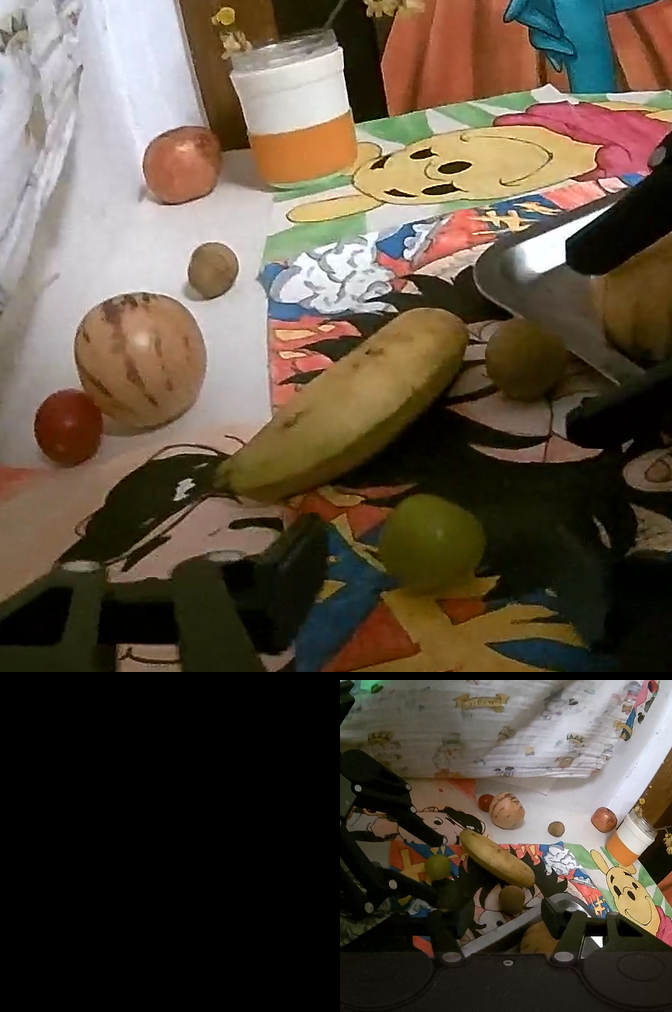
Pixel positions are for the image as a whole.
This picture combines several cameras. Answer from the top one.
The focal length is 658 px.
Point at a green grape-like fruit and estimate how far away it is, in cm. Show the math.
Position in the image: (433, 542)
Endpoints: (382, 531), (480, 563)
Size in pixels = sqrt((480 - 382)^2 + (563 - 531)^2) = 103 px
Real size ≈ 2.7 cm
Distance from the camera = focal length * real size / size in pixels = 658 * 2.7 / 103 = 17.2 cm
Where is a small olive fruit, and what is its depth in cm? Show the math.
Position in the image: (526, 357)
Endpoints: (490, 339), (557, 385)
Size in pixels = sqrt((557 - 490)^2 + (385 - 339)^2) = 81 px
Real size ≈ 2.8 cm
Distance from the camera = focal length * real size / size in pixels = 658 * 2.8 / 81 = 22.7 cm
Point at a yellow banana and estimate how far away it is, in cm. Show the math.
Position in the image: (349, 406)
Endpoints: (317, 376), (379, 453)
Size in pixels = sqrt((379 - 317)^2 + (453 - 376)^2) = 99 px
Real size ≈ 3.0 cm
Distance from the camera = focal length * real size / size in pixels = 658 * 3.0 / 99 = 19.9 cm
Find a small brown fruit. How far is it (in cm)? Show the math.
Position in the image: (213, 269)
Endpoints: (211, 300), (214, 241)
Size in pixels = sqrt((214 - 211)^2 + (300 - 241)^2) = 59 px
Real size ≈ 3.1 cm
Distance from the camera = focal length * real size / size in pixels = 658 * 3.1 / 59 = 34.6 cm
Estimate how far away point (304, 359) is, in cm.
27.0
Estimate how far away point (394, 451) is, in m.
0.215
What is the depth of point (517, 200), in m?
0.352
